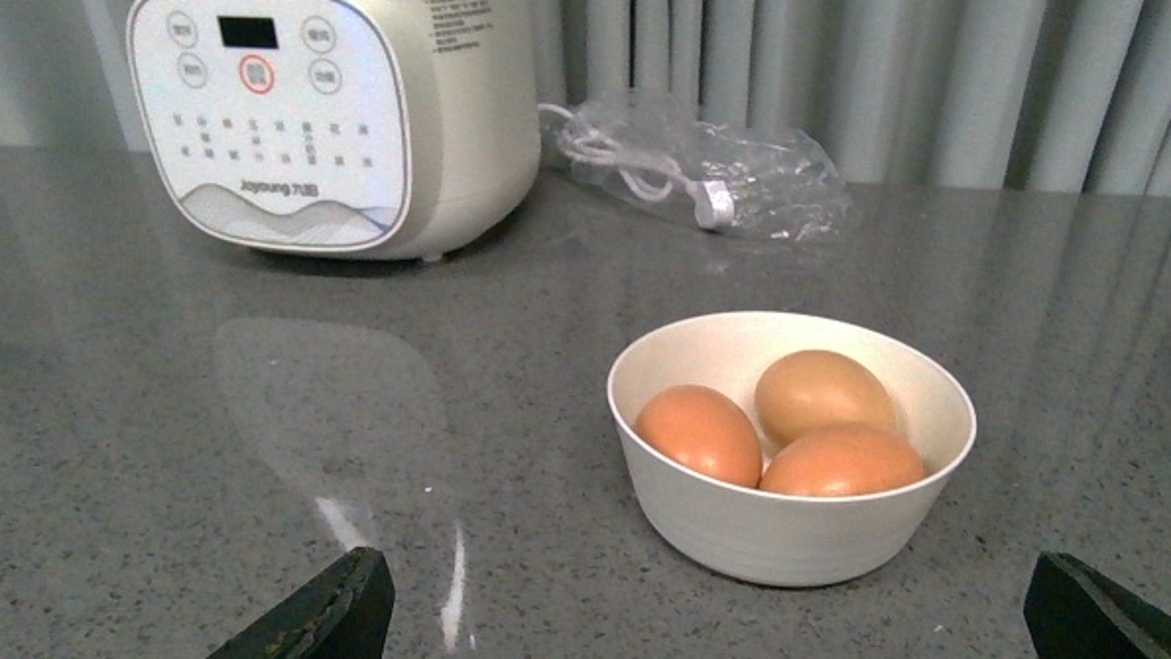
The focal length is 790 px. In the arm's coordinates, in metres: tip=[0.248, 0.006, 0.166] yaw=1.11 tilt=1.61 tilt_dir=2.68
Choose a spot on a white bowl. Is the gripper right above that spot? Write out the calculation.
White bowl: at (758, 536)
Spot straight below the gripper: below the picture
Offset right in the picture ≈ 0.028 m
Offset up in the picture ≈ 0.102 m
Picture right, in the arm's axes = (cos(yaw), sin(yaw)) = (cos(1.11), sin(1.11)) = (0.445, 0.896)
Picture up, in the arm's axes = (-sin(yaw), cos(yaw)) = (-0.896, 0.445)
Move = offset right × picture right + offset up × picture up = 0.028 × (0.445, 0.896) + 0.102 × (-0.896, 0.445) = (-0.079, 0.070) m
Goal = tip + move = (0.248, 0.006) + (-0.079, 0.070) = (0.169, 0.076) m
Distance to move = √((-0.079)² + 0.070²) = 0.106 m
Lined up (within 0.02 m)? 0.106 ≥ 0.02, so no
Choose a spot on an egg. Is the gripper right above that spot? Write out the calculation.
Egg: at (693, 425)
Spot straight below the gripper: below the picture
Offset right in the picture ≈ 0.011 m
Offset up in the picture ≈ 0.139 m
Picture right, in the arm's axes = (cos(yaw), sin(yaw)) = (cos(1.11), sin(1.11)) = (0.445, 0.896)
Picture up, in the arm's axes = (-sin(yaw), cos(yaw)) = (-0.896, 0.445)
Move = offset right × picture right + offset up × picture up = 0.011 × (0.445, 0.896) + 0.139 × (-0.896, 0.445) = (-0.120, 0.072) m
Goal = tip + move = (0.248, 0.006) + (-0.120, 0.072) = (0.128, 0.078) m
Distance to move = √((-0.120)² + 0.072²) = 0.140 m
Lined up (within 0.02 m)? 0.140 ≥ 0.02, so no
